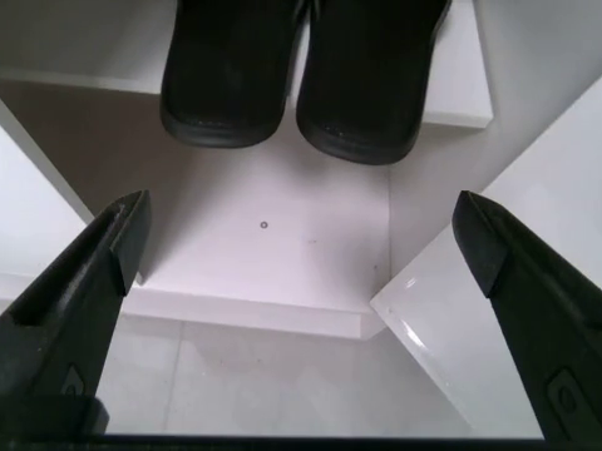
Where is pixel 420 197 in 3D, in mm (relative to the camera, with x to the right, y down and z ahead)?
(102, -24, 358)

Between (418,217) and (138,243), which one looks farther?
(418,217)

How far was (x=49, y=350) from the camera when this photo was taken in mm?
69

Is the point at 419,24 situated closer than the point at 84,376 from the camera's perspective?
No

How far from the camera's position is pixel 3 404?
5.8 cm

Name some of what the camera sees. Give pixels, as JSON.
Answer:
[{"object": "slippers", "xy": [349, 75]}]

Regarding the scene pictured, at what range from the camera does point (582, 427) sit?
0.080 metres

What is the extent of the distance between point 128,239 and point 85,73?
19.7cm

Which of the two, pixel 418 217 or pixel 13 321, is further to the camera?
pixel 418 217

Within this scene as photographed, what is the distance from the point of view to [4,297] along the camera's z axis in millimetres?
517

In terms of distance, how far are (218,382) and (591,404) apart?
462 mm

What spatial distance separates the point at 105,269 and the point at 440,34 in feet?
0.854

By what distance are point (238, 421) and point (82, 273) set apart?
17.52 inches

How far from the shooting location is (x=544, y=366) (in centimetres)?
9.0

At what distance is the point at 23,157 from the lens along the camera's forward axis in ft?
0.643

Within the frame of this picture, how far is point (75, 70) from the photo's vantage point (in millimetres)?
250

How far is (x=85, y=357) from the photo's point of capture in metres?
0.084

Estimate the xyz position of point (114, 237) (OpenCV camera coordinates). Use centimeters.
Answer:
(-4.7, 0.3, 10.1)
